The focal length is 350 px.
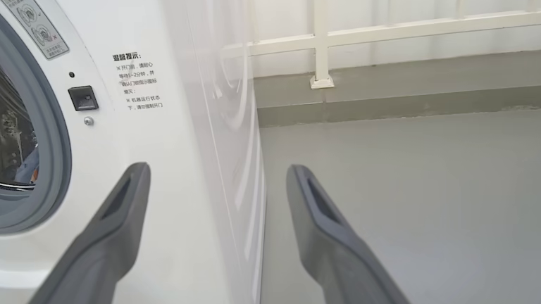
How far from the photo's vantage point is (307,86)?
1.055 m

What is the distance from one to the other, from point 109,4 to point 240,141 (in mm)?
265

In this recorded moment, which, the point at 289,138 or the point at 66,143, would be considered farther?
the point at 289,138

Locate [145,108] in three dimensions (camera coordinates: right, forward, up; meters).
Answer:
(-0.094, 0.253, 0.033)

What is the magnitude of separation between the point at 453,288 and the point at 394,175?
29.4cm

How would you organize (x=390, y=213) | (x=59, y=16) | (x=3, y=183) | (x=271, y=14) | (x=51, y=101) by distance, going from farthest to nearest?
(x=271, y=14) > (x=390, y=213) > (x=3, y=183) > (x=51, y=101) > (x=59, y=16)

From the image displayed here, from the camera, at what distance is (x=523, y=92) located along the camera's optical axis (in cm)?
99.5

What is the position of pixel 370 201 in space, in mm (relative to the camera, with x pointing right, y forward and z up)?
(212, 796, -103)

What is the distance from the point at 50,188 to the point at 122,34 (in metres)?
0.204

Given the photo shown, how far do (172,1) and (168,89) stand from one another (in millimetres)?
63

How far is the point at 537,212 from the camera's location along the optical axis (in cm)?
73.3

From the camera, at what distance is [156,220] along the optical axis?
1.049 ft

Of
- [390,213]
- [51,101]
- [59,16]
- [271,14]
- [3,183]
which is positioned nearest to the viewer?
[59,16]

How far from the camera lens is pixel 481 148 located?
0.913 metres

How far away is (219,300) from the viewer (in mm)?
381

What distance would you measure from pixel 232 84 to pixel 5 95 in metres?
0.473

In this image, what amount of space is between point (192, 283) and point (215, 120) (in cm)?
17.4

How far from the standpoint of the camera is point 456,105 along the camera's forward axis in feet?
3.320

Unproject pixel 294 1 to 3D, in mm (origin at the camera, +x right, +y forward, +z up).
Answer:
(73, 942, 417)

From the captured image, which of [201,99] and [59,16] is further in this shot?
[201,99]

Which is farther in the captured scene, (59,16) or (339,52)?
(339,52)

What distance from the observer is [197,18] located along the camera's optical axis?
0.917ft

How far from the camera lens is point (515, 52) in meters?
1.116
